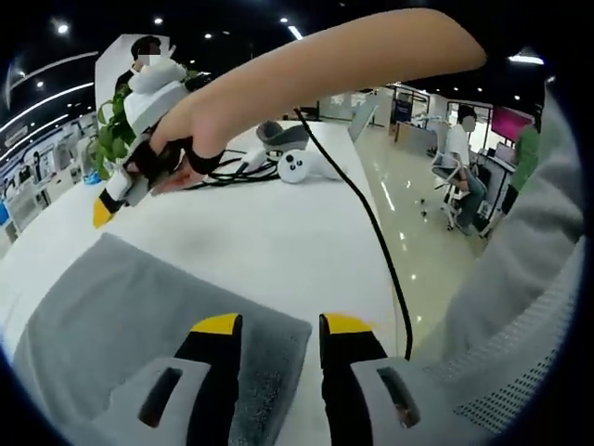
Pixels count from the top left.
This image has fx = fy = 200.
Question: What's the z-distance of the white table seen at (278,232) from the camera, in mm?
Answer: Approximately 241 millimeters.

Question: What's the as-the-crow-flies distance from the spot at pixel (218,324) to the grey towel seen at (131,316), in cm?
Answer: 12.3 centimeters

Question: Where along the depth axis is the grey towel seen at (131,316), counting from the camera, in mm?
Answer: That's 127 millimeters.

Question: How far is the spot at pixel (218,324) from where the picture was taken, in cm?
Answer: Looks like 9.2 centimeters.

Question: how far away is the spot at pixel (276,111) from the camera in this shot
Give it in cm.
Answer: It's 12.7 centimeters away.

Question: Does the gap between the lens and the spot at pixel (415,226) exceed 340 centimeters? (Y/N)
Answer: N.

